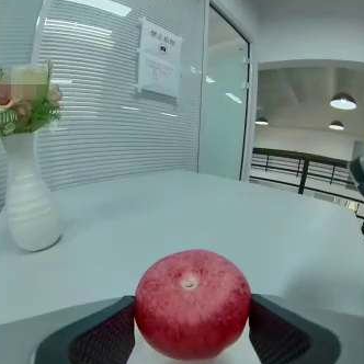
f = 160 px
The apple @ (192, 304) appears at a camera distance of 6 cm.
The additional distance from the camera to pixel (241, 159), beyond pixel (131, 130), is 113 cm.
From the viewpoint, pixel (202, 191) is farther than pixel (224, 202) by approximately 13 cm.
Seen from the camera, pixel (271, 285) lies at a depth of 17 cm.
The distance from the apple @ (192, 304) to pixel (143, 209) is 39 cm.
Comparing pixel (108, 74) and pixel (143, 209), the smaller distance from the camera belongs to pixel (143, 209).
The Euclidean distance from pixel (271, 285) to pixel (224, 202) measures 35 cm.
